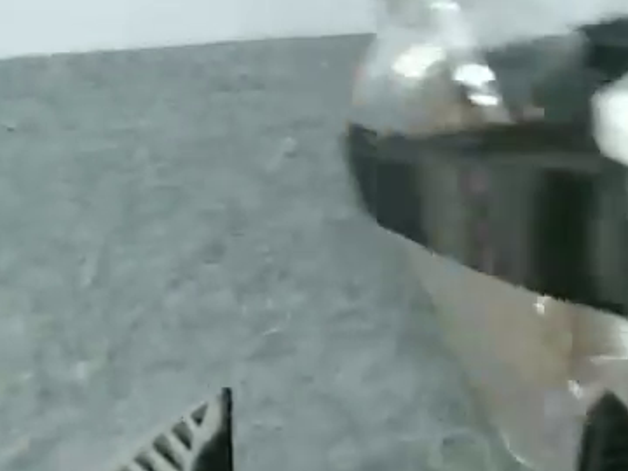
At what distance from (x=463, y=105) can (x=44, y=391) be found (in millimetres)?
230

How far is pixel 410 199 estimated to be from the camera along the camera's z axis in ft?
0.418

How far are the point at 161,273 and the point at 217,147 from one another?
10.3 cm

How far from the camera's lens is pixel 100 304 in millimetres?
349

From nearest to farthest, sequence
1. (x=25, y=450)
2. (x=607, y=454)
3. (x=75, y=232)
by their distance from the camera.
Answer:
(x=607, y=454) → (x=25, y=450) → (x=75, y=232)

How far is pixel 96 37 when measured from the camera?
20.00 inches

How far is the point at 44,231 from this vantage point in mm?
382

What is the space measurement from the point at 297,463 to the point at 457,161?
203mm

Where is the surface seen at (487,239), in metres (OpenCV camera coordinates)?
(0.025, 0.001, 0.115)

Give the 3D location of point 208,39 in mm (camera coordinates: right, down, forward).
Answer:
(-69, -129, 527)

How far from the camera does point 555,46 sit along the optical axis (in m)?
0.165

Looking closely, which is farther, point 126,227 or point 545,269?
point 126,227

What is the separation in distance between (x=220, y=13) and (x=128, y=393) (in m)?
0.293

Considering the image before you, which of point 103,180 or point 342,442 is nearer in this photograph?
point 342,442

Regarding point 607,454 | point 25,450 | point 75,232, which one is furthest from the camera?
point 75,232

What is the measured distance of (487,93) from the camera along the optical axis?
0.151 m

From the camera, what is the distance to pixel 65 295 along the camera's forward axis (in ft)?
1.155

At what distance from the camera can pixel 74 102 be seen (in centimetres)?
46.6

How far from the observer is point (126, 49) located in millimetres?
514

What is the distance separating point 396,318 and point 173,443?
0.814 feet

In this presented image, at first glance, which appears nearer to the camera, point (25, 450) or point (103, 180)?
point (25, 450)

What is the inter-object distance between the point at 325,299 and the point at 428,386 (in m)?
0.064

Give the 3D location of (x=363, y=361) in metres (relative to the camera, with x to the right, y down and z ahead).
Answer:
(0.021, 0.054, 0.332)
